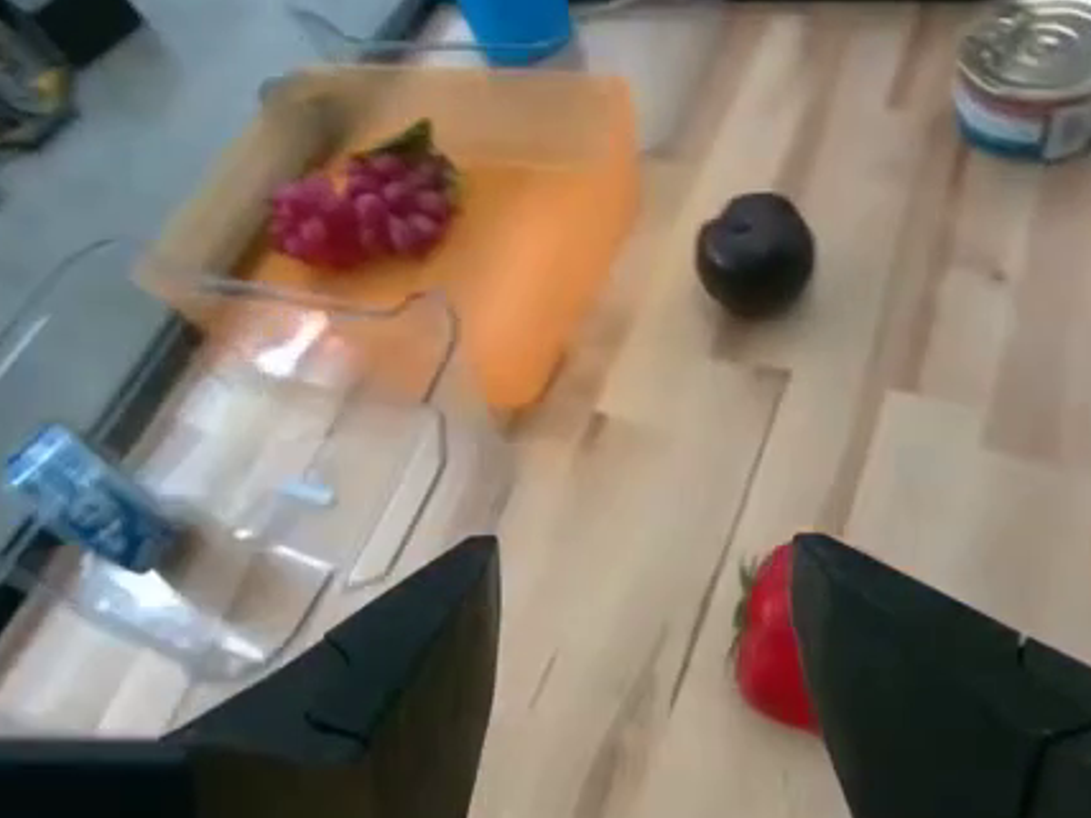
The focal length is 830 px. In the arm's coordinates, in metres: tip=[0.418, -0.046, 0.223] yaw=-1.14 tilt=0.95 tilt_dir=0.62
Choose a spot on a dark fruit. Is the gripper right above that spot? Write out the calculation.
Dark fruit: at (753, 251)
Where the gripper would land: (772, 811)
Error right in the picture: about 0.024 m, after correcting for the viewing angle (in raw pixels, the point is left of the landing spot)
Error up in the picture: about 0.231 m
Picture right, in the arm's axes = (cos(yaw), sin(yaw)) = (cos(-1.14), sin(-1.14)) = (0.418, -0.909)
Picture up, in the arm's axes = (-sin(yaw), cos(yaw)) = (0.909, 0.418)
Move = error right * picture right + error up * picture up = 0.024 * (0.418, -0.909) + 0.231 * (0.909, 0.418) = (0.220, 0.075) m
Target = tip + move = (0.418, -0.046) + (0.220, 0.075) = (0.638, 0.029) m
Length of the move = sqrt(0.220^2 + 0.075^2) = 0.232 m
Lined up (within 0.02 m)? 0.232 >= 0.02, so no
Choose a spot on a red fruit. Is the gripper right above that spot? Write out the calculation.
Red fruit: at (763, 645)
Where the gripper would land: (772, 811)
Error right in the picture: about 0.005 m
Error up in the picture: about 0.045 m
Picture right, in the arm's axes = (cos(yaw), sin(yaw)) = (cos(-1.14), sin(-1.14)) = (0.418, -0.909)
Picture up, in the arm's axes = (-sin(yaw), cos(yaw)) = (0.909, 0.418)
Move = error right * picture right + error up * picture up = 0.005 * (0.418, -0.909) + 0.045 * (0.909, 0.418) = (0.043, 0.014) m
Target = tip + move = (0.418, -0.046) + (0.043, 0.014) = (0.461, -0.032) m
Length of the move = sqrt(0.043^2 + 0.014^2) = 0.045 m
Lined up (within 0.02 m)? 0.045 >= 0.02, so no
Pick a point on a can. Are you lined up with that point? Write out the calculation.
Can: at (1054, 42)
Where the gripper would land: (772, 811)
Error right in the picture: about 0.183 m
Error up in the picture: about 0.332 m
Picture right, in the arm's axes = (cos(yaw), sin(yaw)) = (cos(-1.14), sin(-1.14)) = (0.418, -0.909)
Picture up, in the arm's axes = (-sin(yaw), cos(yaw)) = (0.909, 0.418)
Move = error right * picture right + error up * picture up = 0.183 * (0.418, -0.909) + 0.332 * (0.909, 0.418) = (0.378, -0.028) m
Target = tip + move = (0.418, -0.046) + (0.378, -0.028) = (0.796, -0.074) m
Length of the move = sqrt(0.378^2 + (-0.028)^2) = 0.379 m
Lined up (within 0.02 m)? 0.379 >= 0.02, so no
